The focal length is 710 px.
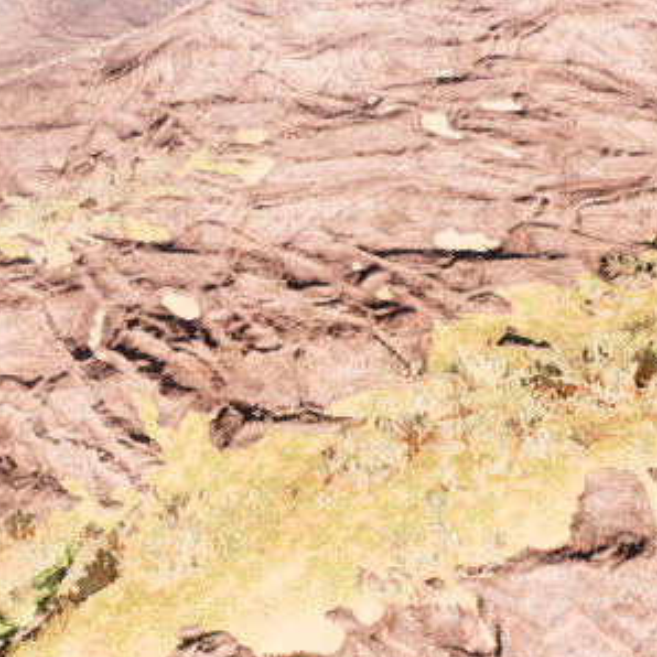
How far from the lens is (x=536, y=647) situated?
10.6ft

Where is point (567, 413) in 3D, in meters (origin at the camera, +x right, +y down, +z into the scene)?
(1.36, 0.45, 4.27)

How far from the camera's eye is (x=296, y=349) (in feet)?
19.0

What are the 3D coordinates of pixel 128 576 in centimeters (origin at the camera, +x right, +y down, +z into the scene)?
(-114, 136, 415)

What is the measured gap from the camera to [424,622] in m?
3.33

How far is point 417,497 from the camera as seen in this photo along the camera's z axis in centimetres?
391

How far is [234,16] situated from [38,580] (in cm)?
903

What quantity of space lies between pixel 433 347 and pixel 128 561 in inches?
102

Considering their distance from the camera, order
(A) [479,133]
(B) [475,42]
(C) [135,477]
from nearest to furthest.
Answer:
(C) [135,477]
(A) [479,133]
(B) [475,42]

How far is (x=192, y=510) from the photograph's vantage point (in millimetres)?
4754

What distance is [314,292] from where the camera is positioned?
618 cm

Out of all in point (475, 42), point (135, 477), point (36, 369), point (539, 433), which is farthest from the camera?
point (475, 42)

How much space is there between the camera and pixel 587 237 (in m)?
6.03

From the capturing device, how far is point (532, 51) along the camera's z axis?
336 inches

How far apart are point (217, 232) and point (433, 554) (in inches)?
172

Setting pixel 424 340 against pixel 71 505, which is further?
pixel 424 340

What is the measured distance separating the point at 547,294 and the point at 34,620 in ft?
13.5

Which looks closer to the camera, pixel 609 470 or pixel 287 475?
pixel 609 470

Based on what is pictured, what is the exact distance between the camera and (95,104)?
1031cm

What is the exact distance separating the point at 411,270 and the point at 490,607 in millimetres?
3286

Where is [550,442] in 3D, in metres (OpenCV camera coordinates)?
(1.18, 0.58, 4.04)

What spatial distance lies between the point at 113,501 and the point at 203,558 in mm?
1204

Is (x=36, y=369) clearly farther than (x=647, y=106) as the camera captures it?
No
